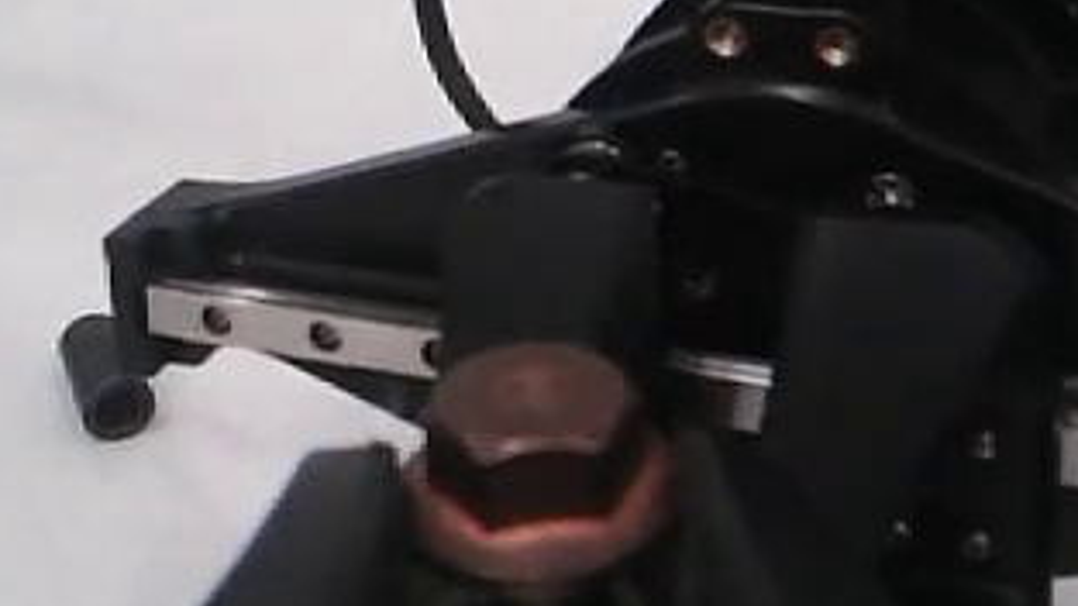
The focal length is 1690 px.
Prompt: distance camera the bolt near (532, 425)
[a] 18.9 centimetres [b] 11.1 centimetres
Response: b

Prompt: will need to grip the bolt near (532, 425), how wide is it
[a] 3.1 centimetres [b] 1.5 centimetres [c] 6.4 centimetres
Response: b

